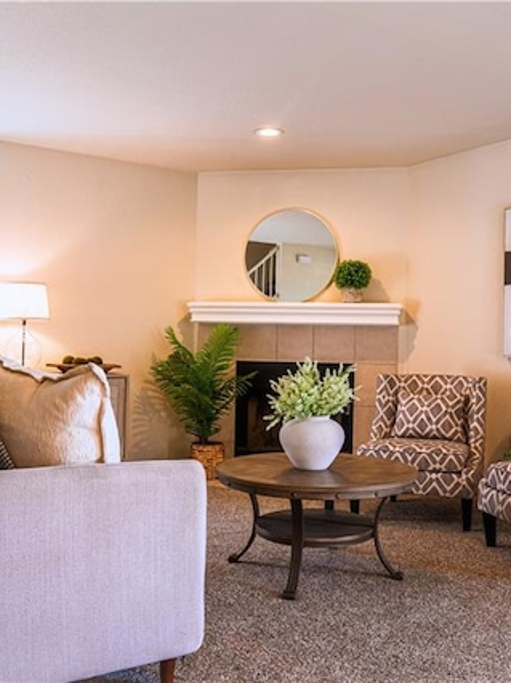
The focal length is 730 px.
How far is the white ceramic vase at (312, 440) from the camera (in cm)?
307.0
